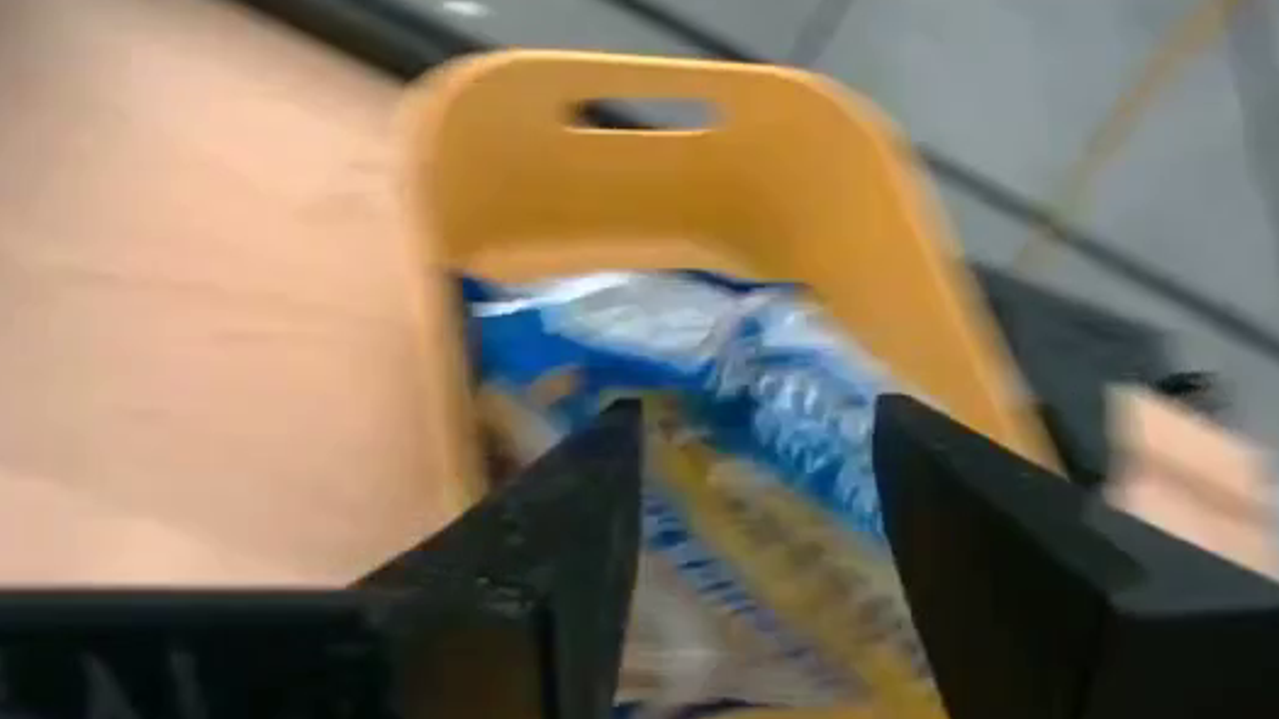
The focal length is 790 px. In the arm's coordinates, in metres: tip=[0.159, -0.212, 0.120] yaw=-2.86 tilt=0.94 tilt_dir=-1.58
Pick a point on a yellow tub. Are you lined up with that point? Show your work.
Yellow tub: pixel (639, 157)
Going straight down, the gripper lands at: (544, 584)
Offset right in the image: about 0.008 m
Offset up in the image: about 0.114 m
Image right, in the arm's axes = (cos(yaw), sin(yaw)) = (cos(-2.86), sin(-2.86)) = (-0.961, -0.278)
Image up, in the arm's axes = (-sin(yaw), cos(yaw)) = (0.278, -0.961)
Move = offset right * image right + offset up * image up = 0.008 * (-0.961, -0.278) + 0.114 * (0.278, -0.961) = (0.024, -0.112) m
Target = tip + move = (0.159, -0.212) + (0.024, -0.112) = (0.183, -0.324) m
Length of the move = sqrt(0.024^2 + (-0.112)^2) = 0.115 m
Lined up (within 0.02 m)? 0.115 >= 0.02, so no
